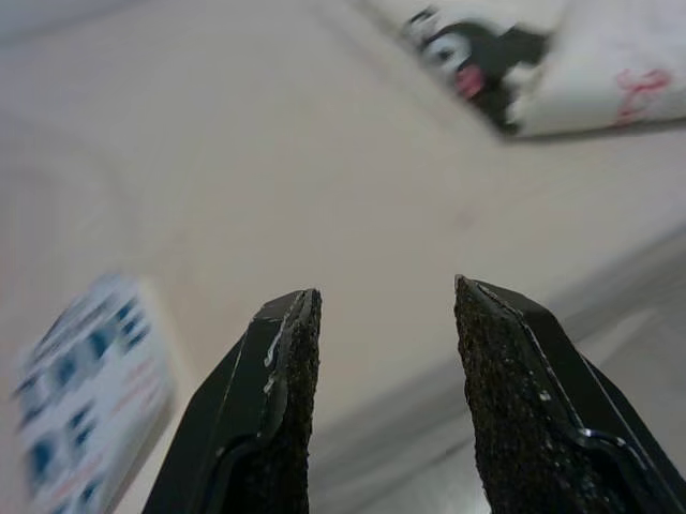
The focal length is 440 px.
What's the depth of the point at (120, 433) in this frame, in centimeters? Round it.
I'd estimate 34 cm.
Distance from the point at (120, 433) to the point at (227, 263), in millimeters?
About 174 mm.
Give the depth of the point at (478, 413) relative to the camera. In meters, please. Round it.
0.09 m.
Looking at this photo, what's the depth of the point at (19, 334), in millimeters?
I'd say 412 mm.
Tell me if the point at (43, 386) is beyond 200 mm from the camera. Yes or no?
yes
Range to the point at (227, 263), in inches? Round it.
Roughly 17 in.
